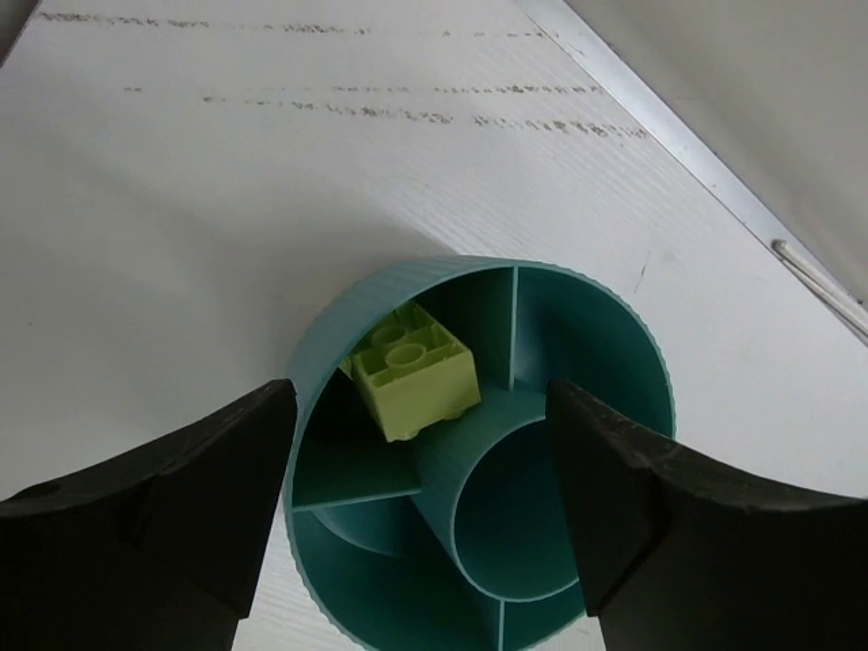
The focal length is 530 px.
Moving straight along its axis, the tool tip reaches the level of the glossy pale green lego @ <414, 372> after 1.2 centimeters.
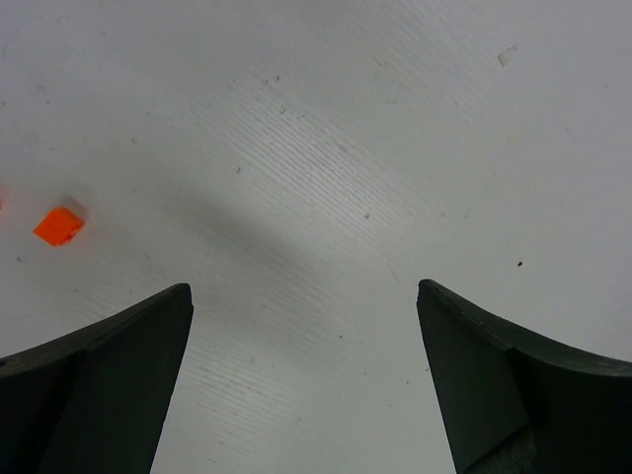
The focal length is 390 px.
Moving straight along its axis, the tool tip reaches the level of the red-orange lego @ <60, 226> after 5.6 centimeters.
